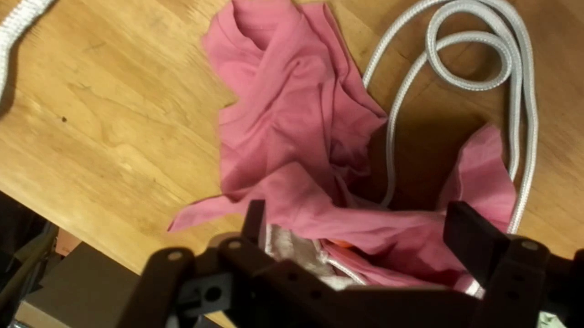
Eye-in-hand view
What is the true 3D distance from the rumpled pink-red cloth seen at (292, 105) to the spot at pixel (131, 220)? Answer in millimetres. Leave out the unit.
241
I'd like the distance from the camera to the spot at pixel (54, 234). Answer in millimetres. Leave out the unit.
1371
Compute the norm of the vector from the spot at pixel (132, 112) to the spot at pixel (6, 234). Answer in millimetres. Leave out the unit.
1607
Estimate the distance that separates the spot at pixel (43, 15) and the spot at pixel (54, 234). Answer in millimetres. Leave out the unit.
1412
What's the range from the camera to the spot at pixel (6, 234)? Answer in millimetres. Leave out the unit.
1431
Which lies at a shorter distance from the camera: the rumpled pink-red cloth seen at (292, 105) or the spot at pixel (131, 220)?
rumpled pink-red cloth seen at (292, 105)
